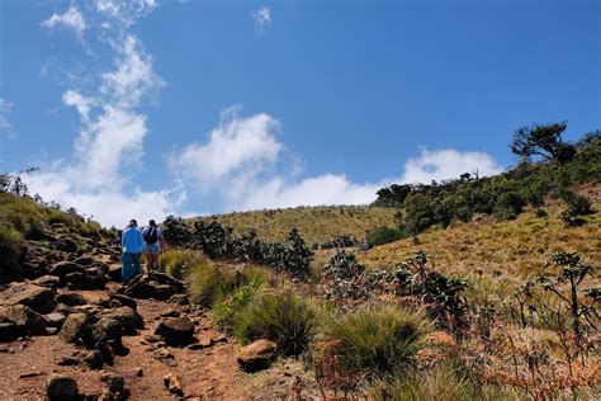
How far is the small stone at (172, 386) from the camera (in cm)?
541.2
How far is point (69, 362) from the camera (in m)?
5.285
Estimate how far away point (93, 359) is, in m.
5.430
